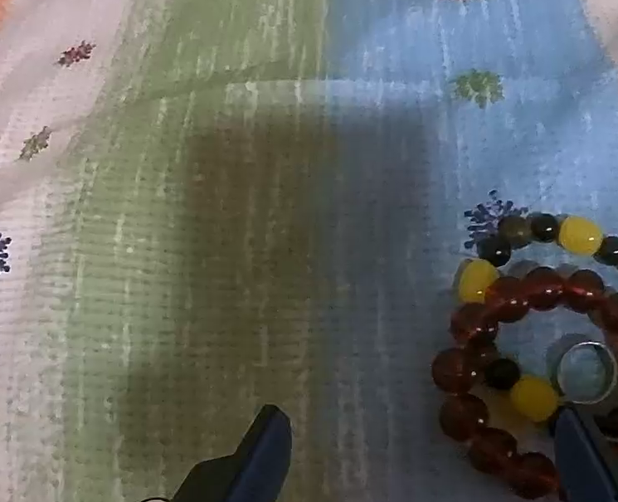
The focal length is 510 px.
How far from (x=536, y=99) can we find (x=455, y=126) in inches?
1.36

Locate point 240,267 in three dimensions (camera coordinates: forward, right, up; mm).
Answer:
(160, -22, -5)

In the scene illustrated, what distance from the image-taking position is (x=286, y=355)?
14.6 cm

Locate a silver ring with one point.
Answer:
(584,371)

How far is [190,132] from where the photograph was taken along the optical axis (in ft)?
0.601

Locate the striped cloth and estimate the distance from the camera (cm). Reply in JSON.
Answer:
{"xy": [248, 75], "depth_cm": 19.5}

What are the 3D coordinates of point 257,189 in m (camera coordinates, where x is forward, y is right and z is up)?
(0.171, -0.018, 0.021)

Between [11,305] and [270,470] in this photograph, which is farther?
[11,305]

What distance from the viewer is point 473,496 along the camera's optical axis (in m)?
0.122

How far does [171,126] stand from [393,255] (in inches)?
3.86

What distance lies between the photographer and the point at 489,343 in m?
0.136

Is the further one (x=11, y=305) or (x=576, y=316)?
(x=11, y=305)

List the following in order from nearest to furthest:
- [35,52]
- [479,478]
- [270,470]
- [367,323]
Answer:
[270,470], [479,478], [367,323], [35,52]

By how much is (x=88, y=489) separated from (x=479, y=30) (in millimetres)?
220

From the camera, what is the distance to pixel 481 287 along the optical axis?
0.144m

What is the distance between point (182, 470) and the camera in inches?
5.30

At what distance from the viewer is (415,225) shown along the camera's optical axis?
0.520 ft

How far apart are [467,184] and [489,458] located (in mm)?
87

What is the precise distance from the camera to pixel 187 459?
136 millimetres
